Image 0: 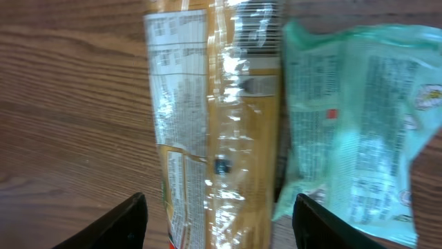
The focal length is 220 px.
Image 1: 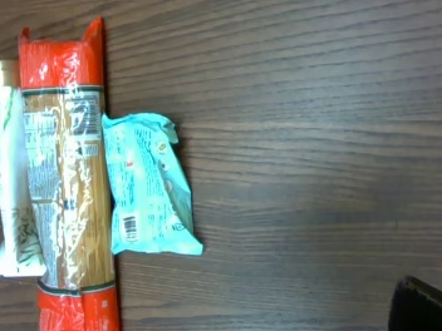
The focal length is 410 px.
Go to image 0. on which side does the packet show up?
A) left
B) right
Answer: B
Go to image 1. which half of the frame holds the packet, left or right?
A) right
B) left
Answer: B
